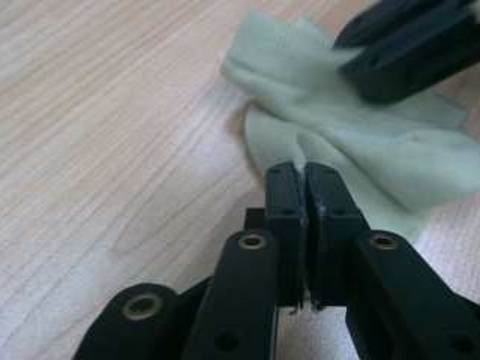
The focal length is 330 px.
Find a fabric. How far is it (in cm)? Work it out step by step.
Pixel: (408, 164)
Edges: (224, 60), (461, 195)
Span in pixels = sqrt((461 - 224)**2 + (195 - 60)**2) = 273 px
True span ~ 9.1 cm
Depth = focal length * true span / span in pixels = 330 * 9.1 / 273 = 11.0 cm
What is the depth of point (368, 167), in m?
0.101
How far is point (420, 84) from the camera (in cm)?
9.5
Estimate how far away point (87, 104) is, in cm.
12.6
